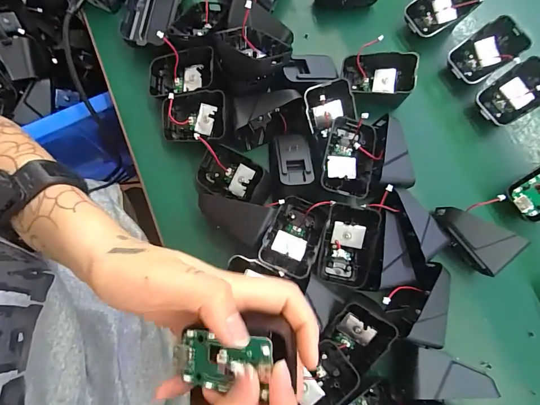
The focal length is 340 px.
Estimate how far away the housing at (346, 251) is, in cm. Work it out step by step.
Endpoints: (350, 206), (350, 287)
Actual size ≈ 7.0 cm
Apparent size = 287 − 206 = 81 px
Depth = focal length × actual size / apparent size = 340 × 7.0 / 81 = 29.4 cm
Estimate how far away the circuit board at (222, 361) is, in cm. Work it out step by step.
Endpoints: (176, 351), (273, 364)
Actual size ≈ 5.5 cm
Apparent size = √((273 − 176)² + (364 − 351)²) = 98 px
Depth = focal length × actual size / apparent size = 340 × 5.5 / 98 = 19.1 cm
